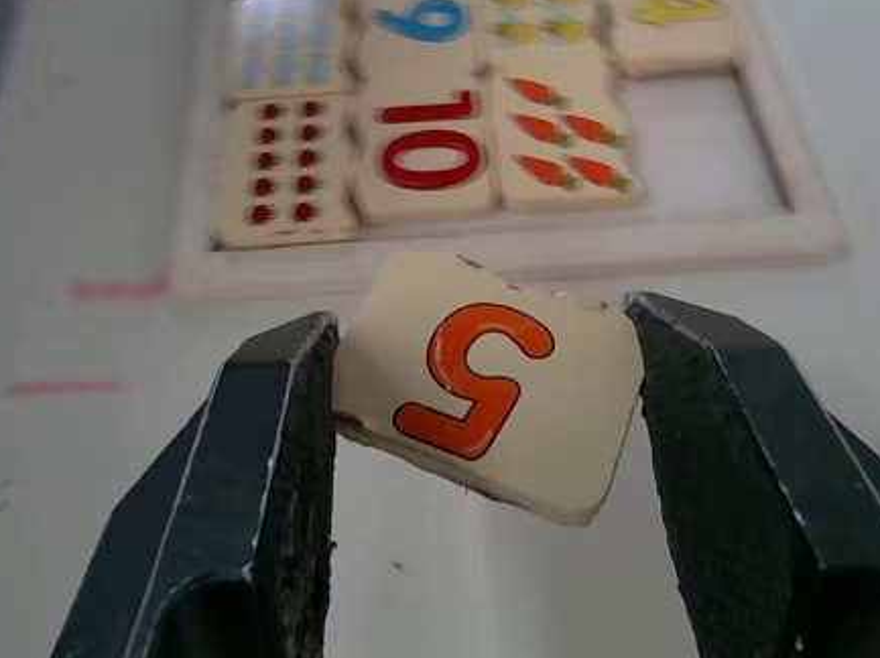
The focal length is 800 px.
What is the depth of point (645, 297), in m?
0.098
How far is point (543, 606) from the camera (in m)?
0.122
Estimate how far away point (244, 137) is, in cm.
17.0
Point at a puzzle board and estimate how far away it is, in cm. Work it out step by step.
Pixel: (482, 45)
Opposite edges: (200, 45), (769, 45)
Size in the image = 769 - 200 = 569 px
Physical size ≈ 13.0 cm
Distance = focal length * physical size / size in the image = 800 * 13.0 / 569 = 18.3 cm
